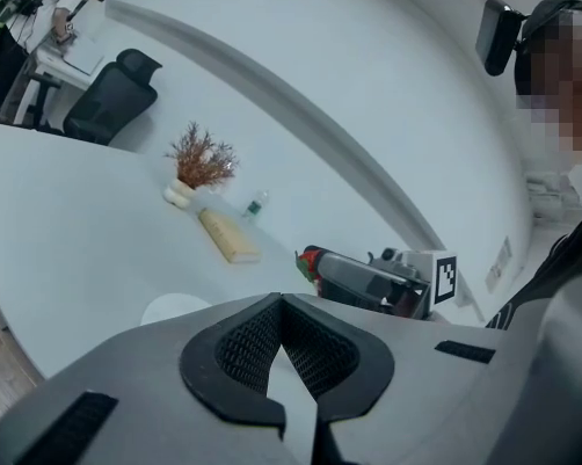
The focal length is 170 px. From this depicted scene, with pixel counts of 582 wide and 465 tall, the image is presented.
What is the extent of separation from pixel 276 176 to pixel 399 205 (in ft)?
2.78

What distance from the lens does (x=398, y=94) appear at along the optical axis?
2.529 feet

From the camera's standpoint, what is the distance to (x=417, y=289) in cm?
17.6

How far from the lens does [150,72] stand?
568 millimetres

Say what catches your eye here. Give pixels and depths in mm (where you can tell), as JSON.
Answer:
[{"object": "plate", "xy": [173, 310], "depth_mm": 229}, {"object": "black office chair", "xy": [109, 100]}]

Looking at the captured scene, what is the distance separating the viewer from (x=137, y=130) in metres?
0.78

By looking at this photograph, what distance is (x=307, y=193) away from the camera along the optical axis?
40.22 inches

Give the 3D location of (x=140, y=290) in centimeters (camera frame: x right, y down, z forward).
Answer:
(-22.6, 9.6, 21.2)

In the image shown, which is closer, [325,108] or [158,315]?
[158,315]

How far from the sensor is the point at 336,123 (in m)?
0.80

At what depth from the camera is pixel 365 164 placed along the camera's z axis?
97.0 centimetres

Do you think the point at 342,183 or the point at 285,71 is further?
the point at 342,183

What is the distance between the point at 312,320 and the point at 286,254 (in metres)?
0.92

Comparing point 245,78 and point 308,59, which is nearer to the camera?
point 308,59

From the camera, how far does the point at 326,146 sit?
0.97 m

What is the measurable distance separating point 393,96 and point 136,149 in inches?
65.01

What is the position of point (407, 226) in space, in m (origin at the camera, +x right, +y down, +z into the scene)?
(0.837, -0.024, 1.154)

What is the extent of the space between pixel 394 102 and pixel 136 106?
1.50m
